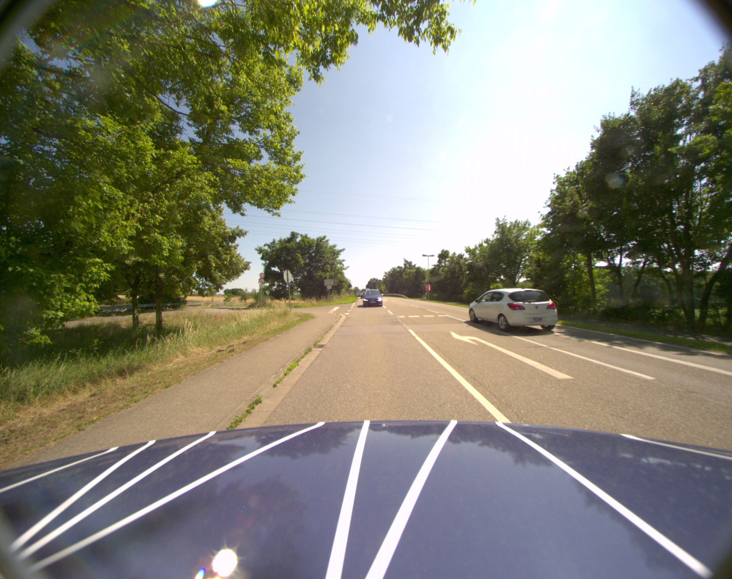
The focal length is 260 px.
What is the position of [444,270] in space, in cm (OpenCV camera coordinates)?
(1444, -408, 4827)

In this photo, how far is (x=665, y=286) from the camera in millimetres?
13184

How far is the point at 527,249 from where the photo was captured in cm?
2573

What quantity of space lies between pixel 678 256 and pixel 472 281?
1029 inches

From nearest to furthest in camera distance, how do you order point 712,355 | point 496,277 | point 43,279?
point 43,279, point 712,355, point 496,277

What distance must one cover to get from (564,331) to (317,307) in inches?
887

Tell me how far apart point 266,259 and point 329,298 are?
9864mm

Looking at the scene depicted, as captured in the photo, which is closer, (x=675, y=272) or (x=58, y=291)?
(x=58, y=291)

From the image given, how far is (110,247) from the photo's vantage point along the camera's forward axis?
4.58 metres

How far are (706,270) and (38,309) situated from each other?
21099mm

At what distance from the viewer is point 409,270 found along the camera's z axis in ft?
210

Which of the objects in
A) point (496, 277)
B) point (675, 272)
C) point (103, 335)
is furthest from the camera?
point (496, 277)

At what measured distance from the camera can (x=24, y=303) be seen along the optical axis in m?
3.39

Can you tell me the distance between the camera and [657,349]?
663 cm

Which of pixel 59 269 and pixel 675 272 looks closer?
pixel 59 269

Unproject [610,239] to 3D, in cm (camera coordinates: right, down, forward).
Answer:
(1208, -262, 1277)

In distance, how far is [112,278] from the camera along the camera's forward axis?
544cm

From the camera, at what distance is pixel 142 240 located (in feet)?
17.4

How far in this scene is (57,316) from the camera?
3857 millimetres

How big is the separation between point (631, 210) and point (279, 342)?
47.0ft

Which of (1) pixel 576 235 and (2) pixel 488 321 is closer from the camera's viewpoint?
(2) pixel 488 321

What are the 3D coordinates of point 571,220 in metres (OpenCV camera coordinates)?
(11.39, -4.03, 14.38)

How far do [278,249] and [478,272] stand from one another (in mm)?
25178
